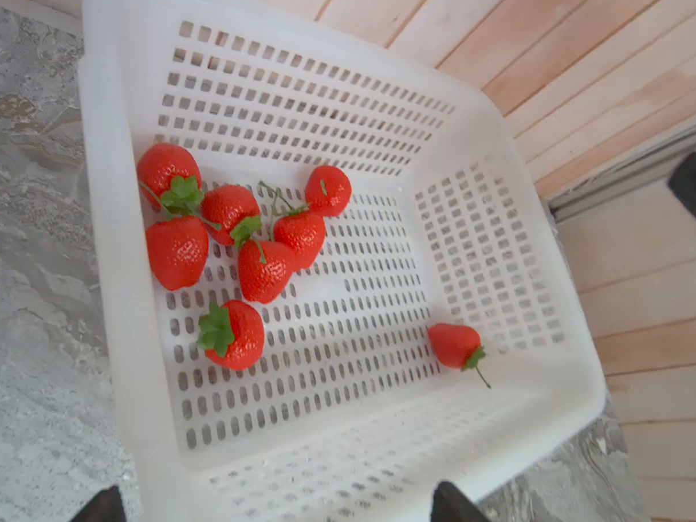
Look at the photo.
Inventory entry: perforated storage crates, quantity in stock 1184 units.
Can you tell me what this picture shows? A white perforated plastic basket with several red strawberries in it sits on a grey marbled surface beside light wooden planks.
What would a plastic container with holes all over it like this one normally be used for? Holding and carrying items
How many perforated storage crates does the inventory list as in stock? The inventory lists 1184 units in stock.
how far away is the strawberries located at column 232, row 214 from the camera in this shot Close to 9.3 inches.
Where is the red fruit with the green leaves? The red fruit is inside the white basket.
